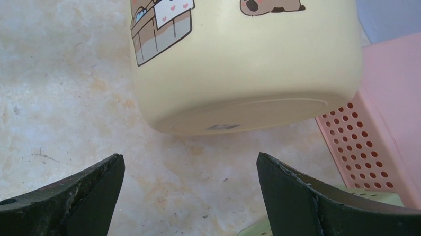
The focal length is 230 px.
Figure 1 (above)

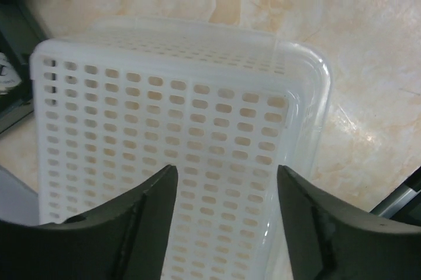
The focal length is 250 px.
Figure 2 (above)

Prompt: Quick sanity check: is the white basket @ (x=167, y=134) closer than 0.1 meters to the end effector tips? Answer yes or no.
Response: yes

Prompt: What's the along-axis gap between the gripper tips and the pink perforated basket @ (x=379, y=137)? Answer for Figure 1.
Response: 0.104 meters

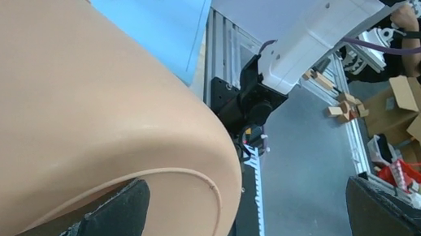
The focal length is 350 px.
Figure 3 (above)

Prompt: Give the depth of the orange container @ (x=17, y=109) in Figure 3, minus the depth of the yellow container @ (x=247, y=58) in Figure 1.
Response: -0.030 meters

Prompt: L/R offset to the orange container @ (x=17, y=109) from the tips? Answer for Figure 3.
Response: 0.068 meters left

